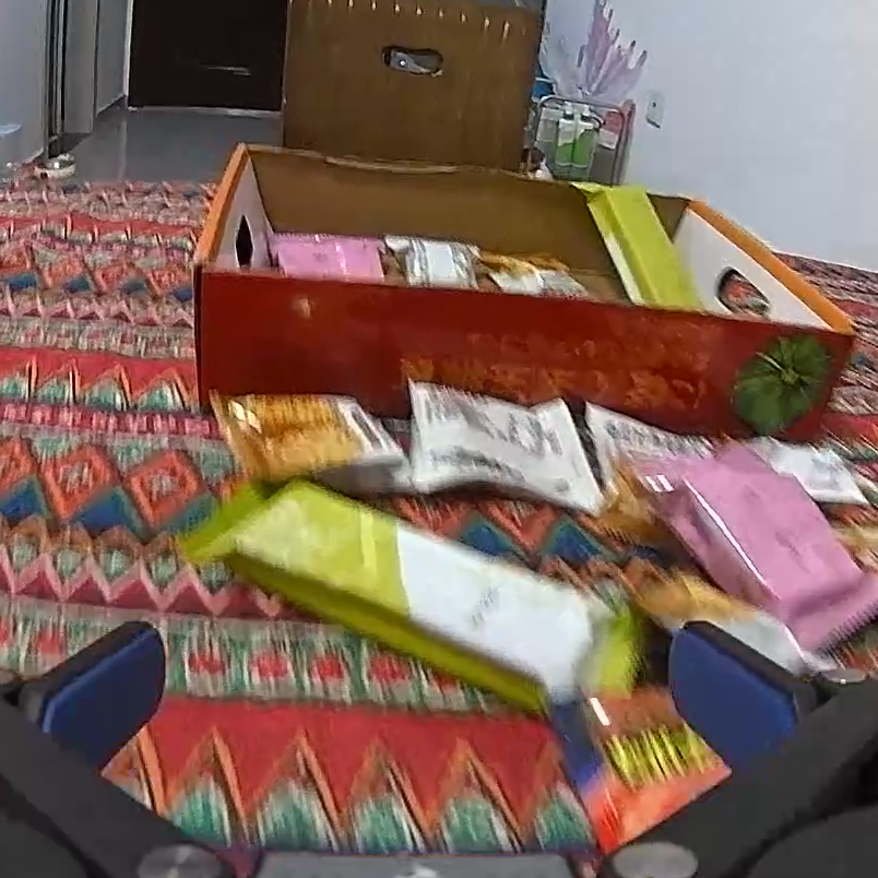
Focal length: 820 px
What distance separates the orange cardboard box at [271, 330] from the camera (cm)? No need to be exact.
34cm or so.
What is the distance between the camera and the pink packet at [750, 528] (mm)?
It's 276mm away.
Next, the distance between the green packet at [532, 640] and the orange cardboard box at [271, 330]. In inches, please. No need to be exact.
My estimate is 7in.
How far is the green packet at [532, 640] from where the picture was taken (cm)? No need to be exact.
I'd estimate 24cm.
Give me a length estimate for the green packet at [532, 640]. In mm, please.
It's about 147mm long.
